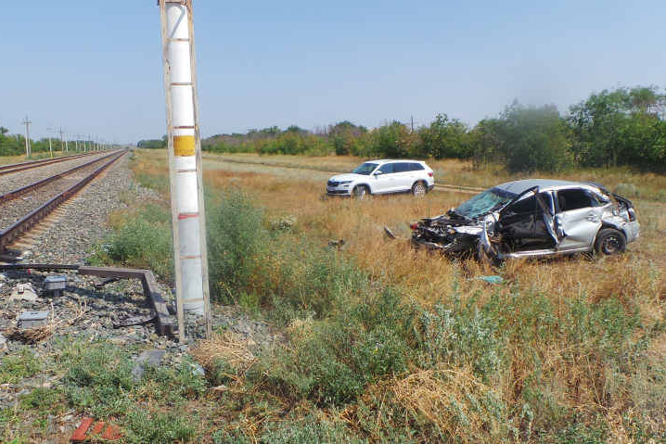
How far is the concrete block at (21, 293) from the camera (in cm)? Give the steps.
Opposite edges: (10, 295), (37, 297)
Actual size ≈ 37.1 cm
Apparent size = √((37 - 10)² + (297 - 295)²) = 27 px
Focal length ≈ 450 px
Distance = focal length · actual size / apparent size = 450 · 37.1 / 27 = 618.3 cm
